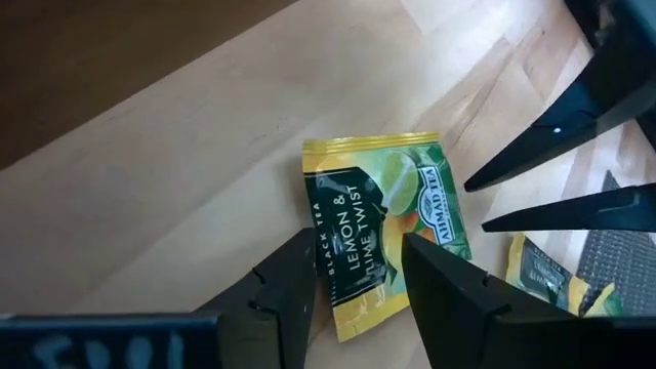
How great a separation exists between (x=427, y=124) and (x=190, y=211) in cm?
10.6

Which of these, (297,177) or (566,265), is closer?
(297,177)

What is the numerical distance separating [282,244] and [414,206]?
0.188 ft

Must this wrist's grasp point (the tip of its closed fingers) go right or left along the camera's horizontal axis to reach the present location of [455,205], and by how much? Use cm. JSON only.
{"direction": "right", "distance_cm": 4.4}

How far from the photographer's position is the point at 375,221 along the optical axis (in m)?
0.119

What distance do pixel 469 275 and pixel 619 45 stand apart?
0.093m

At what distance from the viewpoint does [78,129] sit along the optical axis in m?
0.081

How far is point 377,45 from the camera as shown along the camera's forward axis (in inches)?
5.65

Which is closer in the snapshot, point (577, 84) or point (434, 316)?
point (434, 316)

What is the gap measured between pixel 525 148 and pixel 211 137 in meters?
0.115

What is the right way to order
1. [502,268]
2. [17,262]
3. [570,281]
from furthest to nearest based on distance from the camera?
[570,281] → [502,268] → [17,262]

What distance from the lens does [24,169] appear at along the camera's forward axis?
0.243ft

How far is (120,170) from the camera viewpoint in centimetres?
8.3

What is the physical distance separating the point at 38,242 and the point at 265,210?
0.053 m

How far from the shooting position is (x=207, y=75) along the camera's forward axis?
101 mm

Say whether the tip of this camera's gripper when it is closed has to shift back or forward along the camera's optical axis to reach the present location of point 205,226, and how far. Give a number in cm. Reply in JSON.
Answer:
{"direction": "back", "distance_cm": 1.9}

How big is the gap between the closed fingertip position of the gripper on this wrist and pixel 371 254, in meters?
0.009

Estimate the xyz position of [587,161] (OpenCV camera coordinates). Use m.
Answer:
(0.178, -0.018, 0.227)

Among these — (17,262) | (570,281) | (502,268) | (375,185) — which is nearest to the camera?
(17,262)

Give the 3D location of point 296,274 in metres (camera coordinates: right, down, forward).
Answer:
(-0.008, 0.020, 0.077)

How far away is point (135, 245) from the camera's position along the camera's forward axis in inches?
3.22

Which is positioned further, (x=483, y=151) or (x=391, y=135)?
(x=483, y=151)

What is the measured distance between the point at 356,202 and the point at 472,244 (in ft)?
0.209

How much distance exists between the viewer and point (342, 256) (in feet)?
0.359

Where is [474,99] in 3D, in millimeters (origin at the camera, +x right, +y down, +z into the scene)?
(74, -46, 172)

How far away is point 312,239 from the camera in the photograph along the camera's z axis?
9.9 cm

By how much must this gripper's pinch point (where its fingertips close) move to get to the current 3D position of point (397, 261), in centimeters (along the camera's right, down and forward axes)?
(1.4, 0.8, 1.2)
